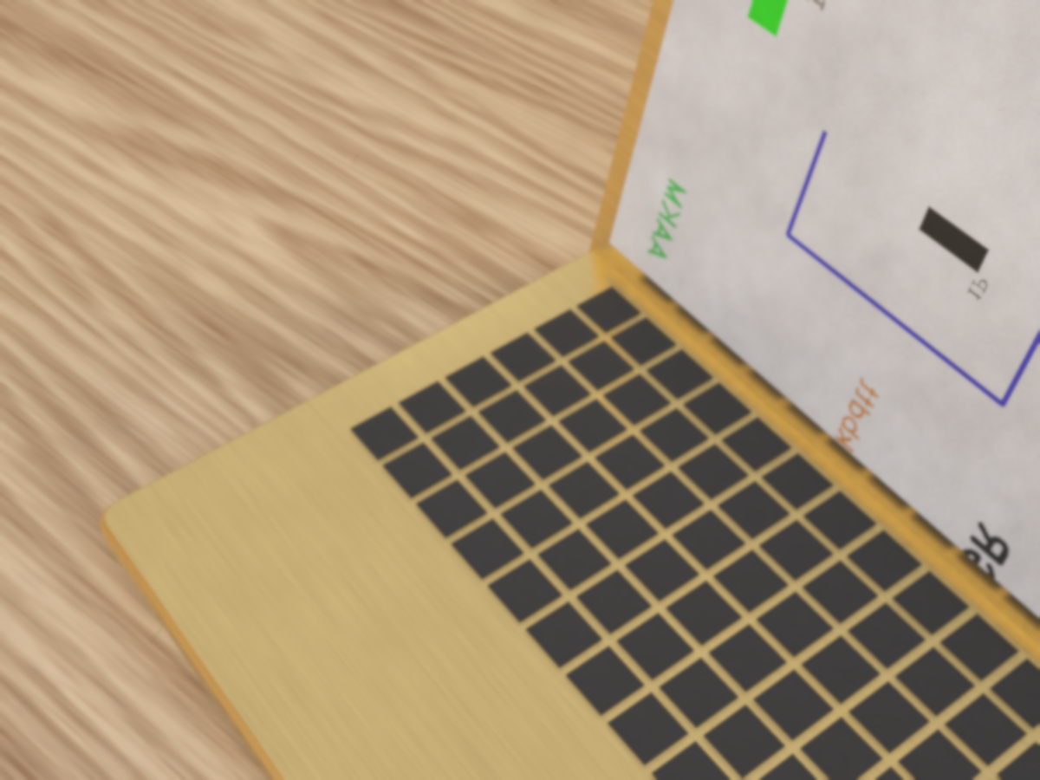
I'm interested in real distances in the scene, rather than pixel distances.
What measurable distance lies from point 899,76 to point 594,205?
18.3 cm

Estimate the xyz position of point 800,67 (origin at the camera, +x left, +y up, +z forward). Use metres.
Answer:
(-0.083, 0.095, 0.432)

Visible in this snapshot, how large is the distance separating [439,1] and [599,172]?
13.5cm

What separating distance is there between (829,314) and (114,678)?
24.3 cm

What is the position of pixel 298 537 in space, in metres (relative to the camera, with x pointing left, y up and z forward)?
(0.068, -0.046, 0.451)

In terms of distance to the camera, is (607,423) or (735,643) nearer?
(735,643)

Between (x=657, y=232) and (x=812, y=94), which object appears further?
(x=657, y=232)

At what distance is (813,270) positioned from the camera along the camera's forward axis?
17.84 inches

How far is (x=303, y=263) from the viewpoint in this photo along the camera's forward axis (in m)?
0.548

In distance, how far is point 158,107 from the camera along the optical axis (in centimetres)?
60.8

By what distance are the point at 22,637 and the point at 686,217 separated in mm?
250

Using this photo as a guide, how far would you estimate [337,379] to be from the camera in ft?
1.674

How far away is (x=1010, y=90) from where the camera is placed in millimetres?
379

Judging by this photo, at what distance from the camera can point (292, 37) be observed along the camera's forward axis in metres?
0.641

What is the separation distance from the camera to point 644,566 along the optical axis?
445mm

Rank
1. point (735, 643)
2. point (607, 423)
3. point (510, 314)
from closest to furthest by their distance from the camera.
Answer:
1. point (735, 643)
2. point (607, 423)
3. point (510, 314)

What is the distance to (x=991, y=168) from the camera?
0.391 metres

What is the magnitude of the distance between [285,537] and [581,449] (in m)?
0.099

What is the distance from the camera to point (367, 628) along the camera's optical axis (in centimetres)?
43.0

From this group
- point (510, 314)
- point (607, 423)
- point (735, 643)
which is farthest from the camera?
point (510, 314)

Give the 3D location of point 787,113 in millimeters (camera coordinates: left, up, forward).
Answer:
(-81, 84, 441)

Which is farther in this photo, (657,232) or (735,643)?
(657,232)

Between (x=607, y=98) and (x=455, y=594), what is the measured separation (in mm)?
262
